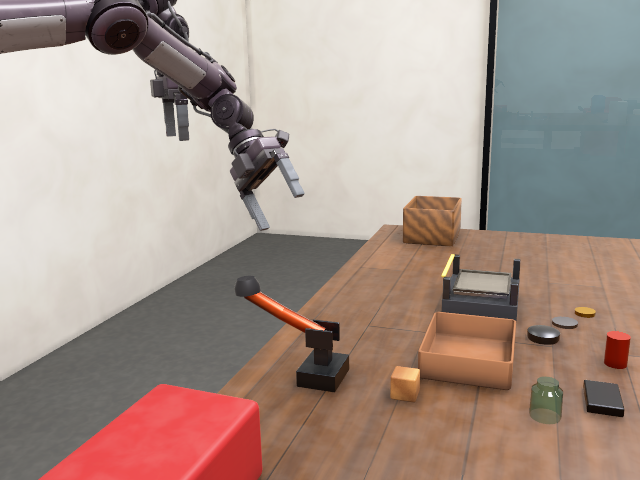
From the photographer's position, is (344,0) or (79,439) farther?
(344,0)

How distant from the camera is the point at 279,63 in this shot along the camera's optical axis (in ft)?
16.77

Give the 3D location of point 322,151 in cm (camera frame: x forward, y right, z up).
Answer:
(518.7, 2.1, 76.0)

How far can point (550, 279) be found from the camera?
1.77 m

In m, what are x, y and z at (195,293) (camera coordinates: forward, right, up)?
(4.048, -0.834, -0.358)

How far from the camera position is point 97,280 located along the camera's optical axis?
3.54 metres

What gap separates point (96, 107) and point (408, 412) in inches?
115.77

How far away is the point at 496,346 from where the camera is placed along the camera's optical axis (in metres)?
1.33

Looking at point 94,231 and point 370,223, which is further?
point 370,223

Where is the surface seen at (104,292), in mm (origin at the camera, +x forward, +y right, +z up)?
(3602, -1284, -313)

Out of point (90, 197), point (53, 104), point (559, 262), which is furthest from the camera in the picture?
point (90, 197)

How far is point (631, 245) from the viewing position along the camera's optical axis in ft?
6.85

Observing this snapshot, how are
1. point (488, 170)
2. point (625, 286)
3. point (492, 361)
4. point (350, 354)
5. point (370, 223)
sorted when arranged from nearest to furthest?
point (492, 361), point (350, 354), point (625, 286), point (488, 170), point (370, 223)

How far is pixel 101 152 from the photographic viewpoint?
3495mm

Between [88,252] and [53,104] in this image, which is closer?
[53,104]

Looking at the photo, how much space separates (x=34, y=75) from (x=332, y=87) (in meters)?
2.57

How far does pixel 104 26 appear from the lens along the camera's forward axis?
0.88 m

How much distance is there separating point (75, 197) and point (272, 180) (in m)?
2.30

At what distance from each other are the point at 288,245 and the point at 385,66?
5.472 ft

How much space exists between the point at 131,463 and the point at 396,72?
14.610 feet

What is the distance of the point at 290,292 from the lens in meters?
4.03

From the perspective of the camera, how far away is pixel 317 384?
1171mm

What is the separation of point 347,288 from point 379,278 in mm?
129
